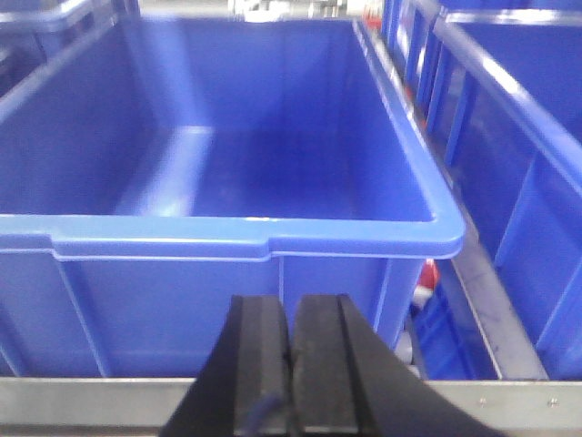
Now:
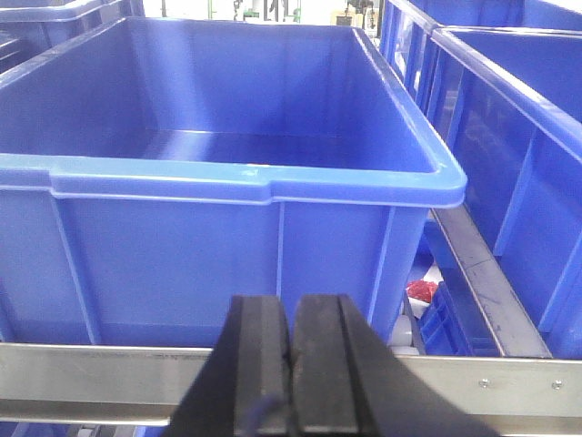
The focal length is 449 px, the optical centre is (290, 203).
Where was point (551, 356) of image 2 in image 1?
[547, 378]
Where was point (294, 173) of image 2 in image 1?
[292, 228]
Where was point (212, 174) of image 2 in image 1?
[211, 233]
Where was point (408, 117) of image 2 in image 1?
[407, 145]
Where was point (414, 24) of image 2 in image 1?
[416, 10]
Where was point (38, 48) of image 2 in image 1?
[32, 57]
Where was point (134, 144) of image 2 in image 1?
[134, 148]
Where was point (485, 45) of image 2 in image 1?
[489, 36]
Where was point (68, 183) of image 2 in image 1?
[70, 247]
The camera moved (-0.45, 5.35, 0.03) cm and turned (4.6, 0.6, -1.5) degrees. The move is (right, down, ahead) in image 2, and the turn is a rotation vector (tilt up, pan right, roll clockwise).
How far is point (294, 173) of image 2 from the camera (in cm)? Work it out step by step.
Match in image 1: (292, 228)
Lens distortion: small
Without the rotation = (292, 228) rotated by (-4.6, -0.6, 1.5) degrees = (286, 264)
Shift in y = 264 - 173 = 91 px
Pixels from centre = 264 - 203 = 61 px
Depth = (focal length * move down - pixels from centre * move ahead) / shift = (449 * 5.35 - 61 * 0.03) / 91 = (2402.15 - 1.83) / 91 = 2400.32 / 91 = 26.4 cm
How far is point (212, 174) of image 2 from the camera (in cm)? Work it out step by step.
Match in image 1: (211, 233)
Lens distortion: small
Without the rotation = (211, 233) rotated by (-4.6, -0.6, 1.5) degrees = (204, 267)
Shift in y = 267 - 174 = 93 px
Pixels from centre = 267 - 203 = 64 px
Depth = (focal length * move down - pixels from centre * move ahead) / shift = (449 * 5.35 - 64 * 0.03) / 93 = (2402.15 - 1.92) / 93 = 2400.23 / 93 = 25.8 cm
